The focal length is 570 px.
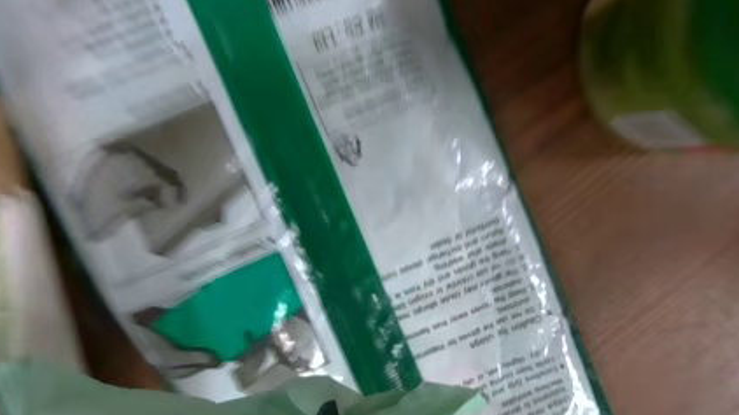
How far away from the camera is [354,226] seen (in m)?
0.174

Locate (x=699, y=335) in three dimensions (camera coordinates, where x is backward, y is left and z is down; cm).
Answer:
(-20.0, -12.0, 4.6)

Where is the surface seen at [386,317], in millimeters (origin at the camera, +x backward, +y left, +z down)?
(-178, -5, 35)

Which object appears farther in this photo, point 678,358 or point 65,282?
point 678,358

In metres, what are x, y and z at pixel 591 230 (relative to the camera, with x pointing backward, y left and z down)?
(-0.194, -0.077, 0.008)

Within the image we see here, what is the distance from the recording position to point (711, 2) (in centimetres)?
11.7

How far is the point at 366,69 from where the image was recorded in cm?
16.9

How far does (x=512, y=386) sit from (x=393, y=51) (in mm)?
113

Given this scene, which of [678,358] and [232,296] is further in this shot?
[678,358]

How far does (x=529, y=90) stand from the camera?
0.189m

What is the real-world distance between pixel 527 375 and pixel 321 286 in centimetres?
7.5

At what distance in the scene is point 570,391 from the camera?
188mm

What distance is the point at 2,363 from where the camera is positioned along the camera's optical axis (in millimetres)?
151

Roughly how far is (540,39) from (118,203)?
14.1 cm

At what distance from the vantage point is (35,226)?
0.159 meters

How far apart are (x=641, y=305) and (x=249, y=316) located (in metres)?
0.136

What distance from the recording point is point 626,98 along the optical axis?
0.525ft

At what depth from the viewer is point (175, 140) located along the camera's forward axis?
166 millimetres

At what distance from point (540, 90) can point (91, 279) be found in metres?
0.154

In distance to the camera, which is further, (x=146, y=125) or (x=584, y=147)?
(x=584, y=147)
